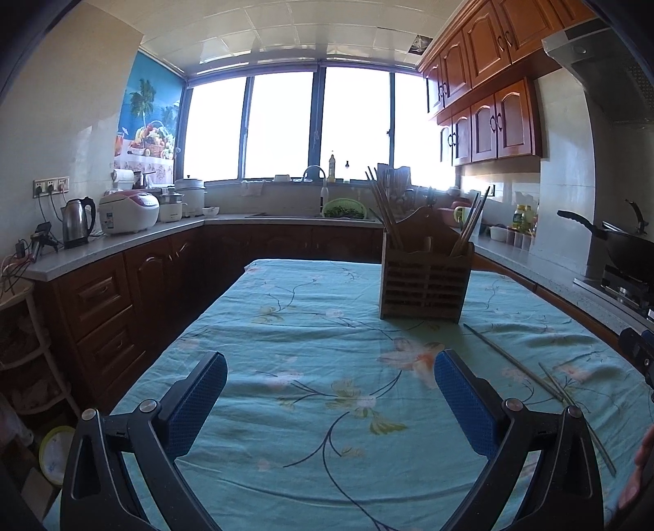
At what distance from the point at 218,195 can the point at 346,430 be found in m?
2.142

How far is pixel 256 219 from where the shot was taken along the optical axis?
141.7 cm

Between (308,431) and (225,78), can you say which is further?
(225,78)

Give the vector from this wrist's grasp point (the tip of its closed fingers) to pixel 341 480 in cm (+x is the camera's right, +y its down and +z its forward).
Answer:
(0.8, 11.3, 1.0)

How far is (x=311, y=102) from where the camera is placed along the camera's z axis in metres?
1.814

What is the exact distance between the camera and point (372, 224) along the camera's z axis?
56.11 inches

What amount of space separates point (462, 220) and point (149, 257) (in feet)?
5.455

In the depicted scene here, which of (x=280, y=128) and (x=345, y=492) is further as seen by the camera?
(x=280, y=128)

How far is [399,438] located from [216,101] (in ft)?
8.827

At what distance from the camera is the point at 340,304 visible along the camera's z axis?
0.447 m

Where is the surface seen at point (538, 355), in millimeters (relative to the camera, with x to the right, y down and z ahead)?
(317, 117, 274)

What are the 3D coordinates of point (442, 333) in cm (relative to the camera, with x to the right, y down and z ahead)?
(17.3, 8.2, 35.7)

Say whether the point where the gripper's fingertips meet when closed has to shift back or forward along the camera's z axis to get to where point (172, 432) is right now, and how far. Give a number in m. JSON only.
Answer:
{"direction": "back", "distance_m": 0.076}

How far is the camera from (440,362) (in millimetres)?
100

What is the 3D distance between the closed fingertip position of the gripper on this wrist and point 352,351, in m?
0.193

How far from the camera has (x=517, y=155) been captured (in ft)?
2.807

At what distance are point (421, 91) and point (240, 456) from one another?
2630mm

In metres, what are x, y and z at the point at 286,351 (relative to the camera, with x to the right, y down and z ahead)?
(-0.056, 0.089, 0.304)

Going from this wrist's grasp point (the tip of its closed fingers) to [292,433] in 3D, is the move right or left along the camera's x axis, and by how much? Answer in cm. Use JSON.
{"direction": "left", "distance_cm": 3.3}

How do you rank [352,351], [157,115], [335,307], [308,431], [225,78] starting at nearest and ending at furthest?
1. [308,431]
2. [352,351]
3. [335,307]
4. [157,115]
5. [225,78]

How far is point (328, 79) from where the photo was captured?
1.736m

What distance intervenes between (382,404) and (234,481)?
0.508 feet

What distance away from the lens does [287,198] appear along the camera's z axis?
74.78 inches

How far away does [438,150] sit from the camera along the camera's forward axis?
178.5 centimetres

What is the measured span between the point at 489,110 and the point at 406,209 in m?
0.969

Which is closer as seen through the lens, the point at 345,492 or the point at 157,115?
the point at 345,492

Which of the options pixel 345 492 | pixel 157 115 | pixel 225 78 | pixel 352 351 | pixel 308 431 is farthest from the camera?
pixel 225 78
